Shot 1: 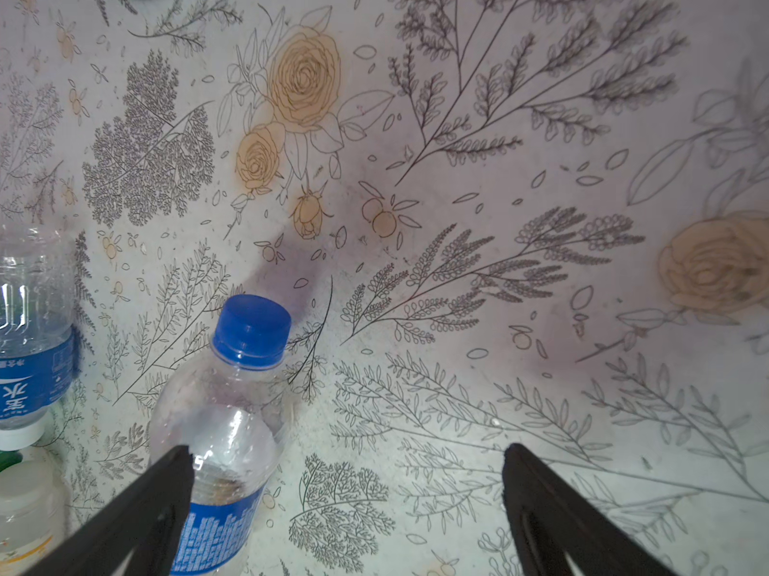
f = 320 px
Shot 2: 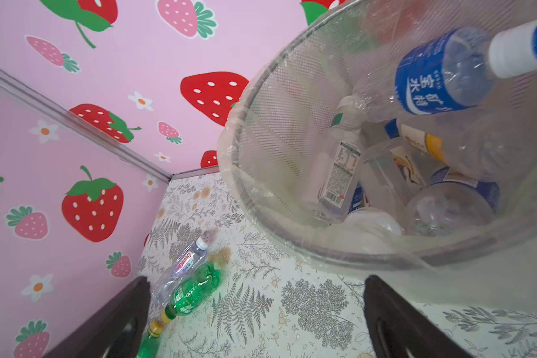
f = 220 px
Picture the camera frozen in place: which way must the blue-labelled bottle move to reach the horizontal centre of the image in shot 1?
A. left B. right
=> B.
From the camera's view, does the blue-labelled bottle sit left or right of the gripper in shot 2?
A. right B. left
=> A.
